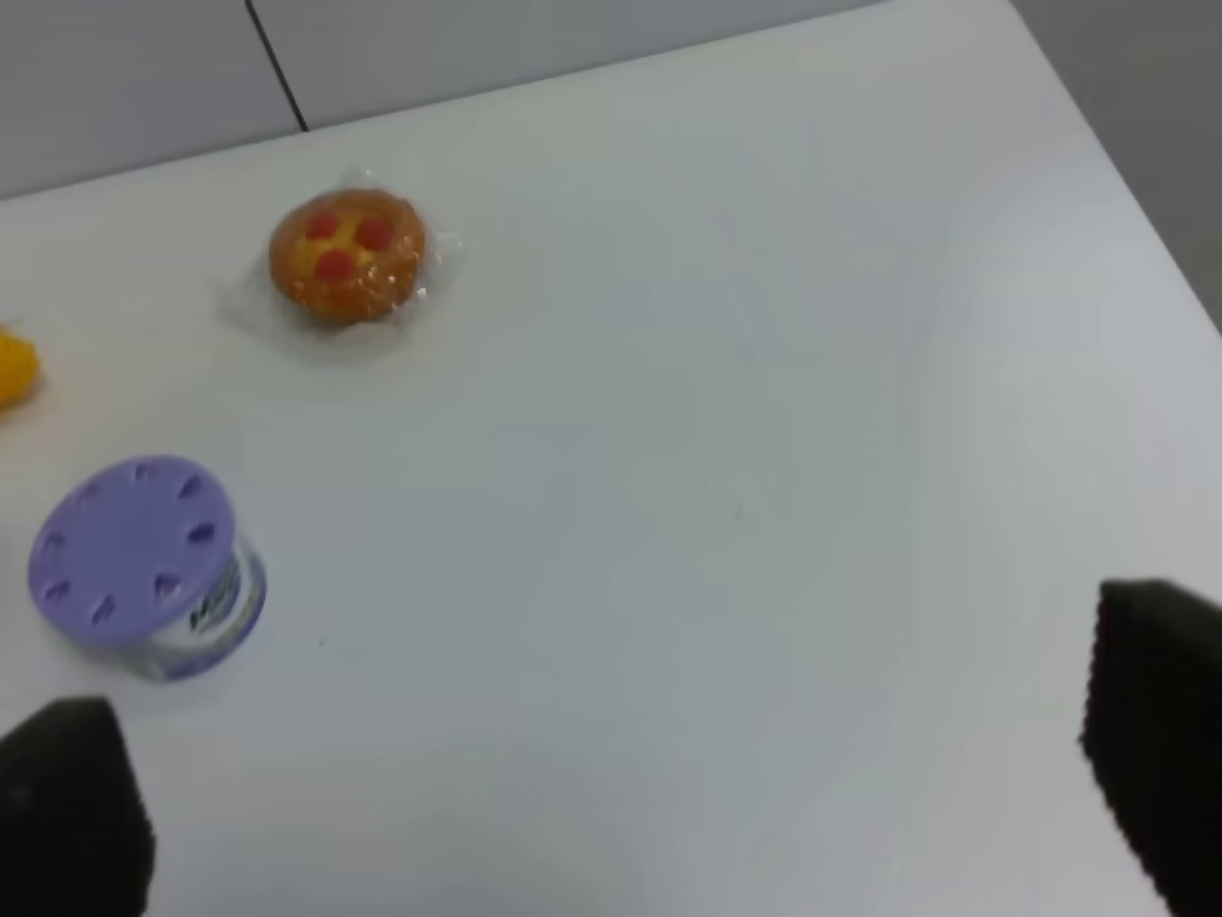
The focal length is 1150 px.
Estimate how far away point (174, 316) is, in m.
0.595
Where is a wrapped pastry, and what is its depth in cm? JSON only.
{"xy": [342, 256], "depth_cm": 56.0}
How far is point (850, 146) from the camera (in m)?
0.608
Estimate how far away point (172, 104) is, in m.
0.641
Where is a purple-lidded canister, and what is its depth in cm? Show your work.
Location: (142, 566)
Endpoints: (92, 477), (195, 673)
Apparent size = sqrt((195 - 92)**2 + (673 - 477)**2) = 221 px
Real size ~ 8.8 cm
Depth = focal length * real size / apparent size = 1150 * 8.8 / 221 = 45.8 cm
